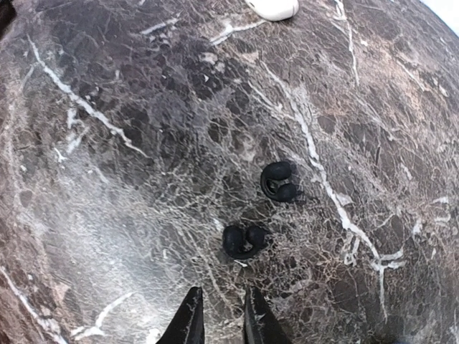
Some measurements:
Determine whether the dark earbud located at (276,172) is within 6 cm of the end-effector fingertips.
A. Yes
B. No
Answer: B
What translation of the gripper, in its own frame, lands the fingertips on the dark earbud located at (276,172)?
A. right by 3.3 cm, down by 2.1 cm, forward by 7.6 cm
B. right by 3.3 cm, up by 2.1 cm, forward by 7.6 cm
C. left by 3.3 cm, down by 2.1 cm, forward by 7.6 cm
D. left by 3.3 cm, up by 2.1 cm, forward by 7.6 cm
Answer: B
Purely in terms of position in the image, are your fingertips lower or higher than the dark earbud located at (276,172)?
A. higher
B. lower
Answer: B
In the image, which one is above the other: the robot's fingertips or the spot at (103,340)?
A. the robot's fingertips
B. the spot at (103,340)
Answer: A
